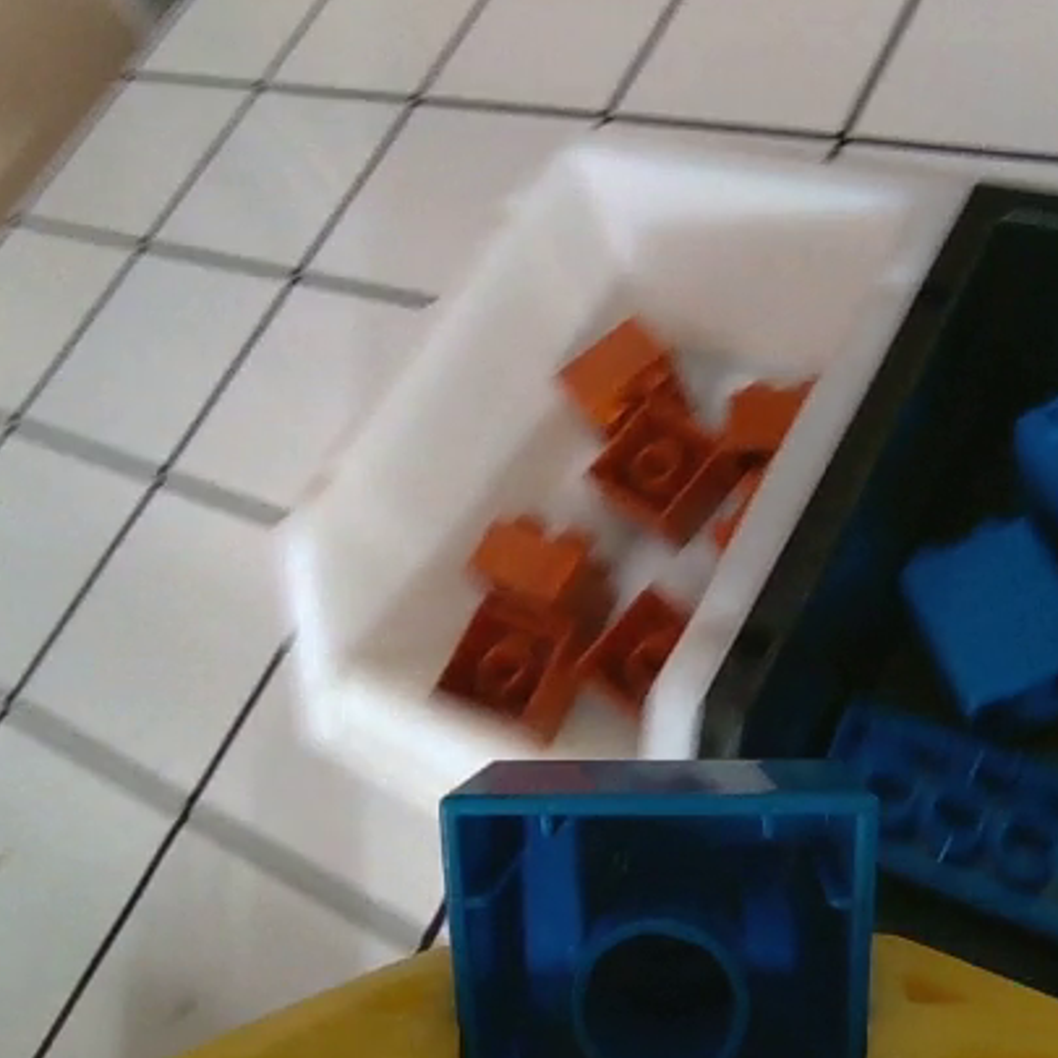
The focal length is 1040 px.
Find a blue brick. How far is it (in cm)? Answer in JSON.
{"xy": [1017, 649], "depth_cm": 23.1}
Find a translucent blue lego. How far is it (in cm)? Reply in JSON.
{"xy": [657, 918], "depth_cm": 6.8}
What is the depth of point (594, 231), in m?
0.301
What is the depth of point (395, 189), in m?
0.427
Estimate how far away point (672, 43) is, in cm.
41.1
